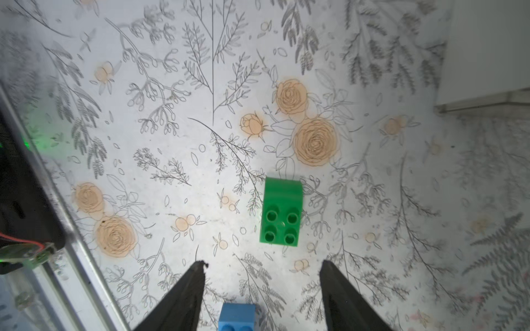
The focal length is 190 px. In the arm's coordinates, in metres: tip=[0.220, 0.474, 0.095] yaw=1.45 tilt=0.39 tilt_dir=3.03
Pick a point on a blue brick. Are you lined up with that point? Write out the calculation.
Blue brick: at (237, 317)
Where the gripper would land: (263, 228)
Offset right in the picture ≈ -0.022 m
Offset up in the picture ≈ -0.082 m
Picture right, in the arm's axes = (cos(yaw), sin(yaw)) = (cos(1.45), sin(1.45)) = (0.121, 0.993)
Picture up, in the arm's axes = (-sin(yaw), cos(yaw)) = (-0.993, 0.121)
Move = offset right · picture right + offset up · picture up = -0.022 · (0.121, 0.993) + (-0.082) · (-0.993, 0.121) = (0.079, -0.032) m
New position = tip + move = (0.220, 0.474) + (0.079, -0.032) = (0.299, 0.442) m
Distance to move = √(0.079² + (-0.032)²) = 0.085 m
Lined up (within 0.02 m)? 0.085 ≥ 0.02, so no
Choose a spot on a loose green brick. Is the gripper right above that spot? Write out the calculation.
Loose green brick: at (282, 212)
Where the gripper would land: (263, 228)
Offset right in the picture ≈ 0.014 m
Offset up in the picture ≈ 0.014 m
Picture right, in the arm's axes = (cos(yaw), sin(yaw)) = (cos(1.45), sin(1.45)) = (0.121, 0.993)
Picture up, in the arm's axes = (-sin(yaw), cos(yaw)) = (-0.993, 0.121)
Move = offset right · picture right + offset up · picture up = 0.014 · (0.121, 0.993) + 0.014 · (-0.993, 0.121) = (-0.012, 0.016) m
New position = tip + move = (0.220, 0.474) + (-0.012, 0.016) = (0.208, 0.490) m
Distance to move = √((-0.012)² + 0.016²) = 0.02000 m
Lined up (within 0.02 m)? 0.02000 ≥ 0.02, so no
